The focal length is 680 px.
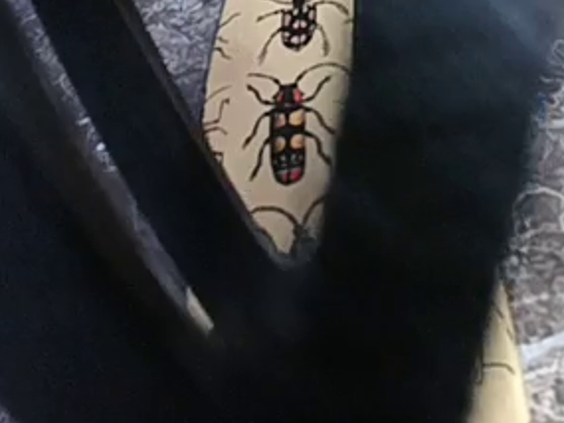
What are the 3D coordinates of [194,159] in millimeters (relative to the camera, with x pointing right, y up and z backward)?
(-10, 6, -76)

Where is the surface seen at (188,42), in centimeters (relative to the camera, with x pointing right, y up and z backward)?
(-2.6, 4.6, -18.4)

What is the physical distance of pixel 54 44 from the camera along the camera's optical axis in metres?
0.08

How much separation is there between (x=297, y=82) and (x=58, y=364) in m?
0.12

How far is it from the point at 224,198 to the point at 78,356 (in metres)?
0.05

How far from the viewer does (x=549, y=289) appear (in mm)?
121

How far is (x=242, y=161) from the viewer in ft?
0.45

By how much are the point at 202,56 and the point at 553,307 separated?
111 millimetres

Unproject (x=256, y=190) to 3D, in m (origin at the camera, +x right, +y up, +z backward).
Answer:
(-0.005, 0.004, -0.133)

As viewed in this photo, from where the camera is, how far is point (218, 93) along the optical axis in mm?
152

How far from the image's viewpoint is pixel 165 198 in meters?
0.08

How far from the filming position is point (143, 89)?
77mm

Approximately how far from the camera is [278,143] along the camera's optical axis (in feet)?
0.46

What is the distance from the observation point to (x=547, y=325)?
0.384 feet

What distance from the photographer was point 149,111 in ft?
0.25
